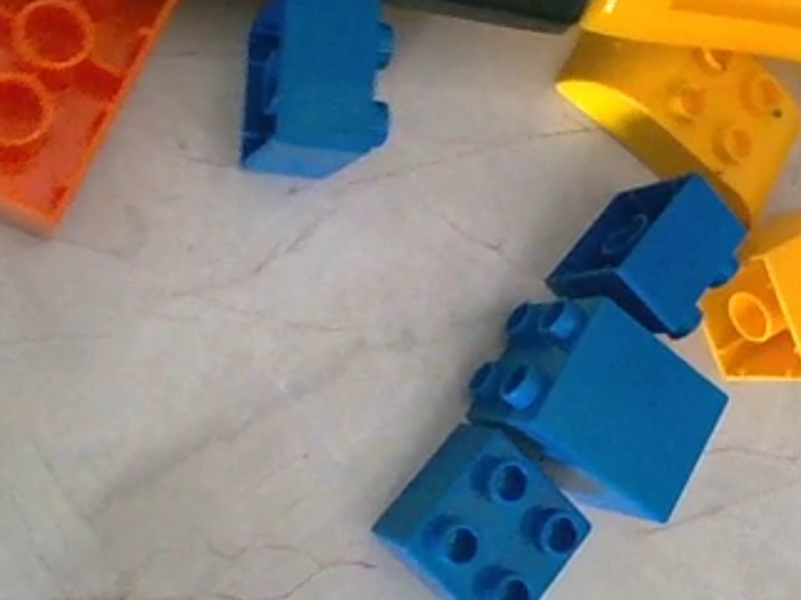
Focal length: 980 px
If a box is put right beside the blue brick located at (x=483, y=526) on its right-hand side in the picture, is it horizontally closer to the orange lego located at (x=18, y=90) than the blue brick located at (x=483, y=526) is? no
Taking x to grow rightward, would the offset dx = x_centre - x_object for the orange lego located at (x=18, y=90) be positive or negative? positive
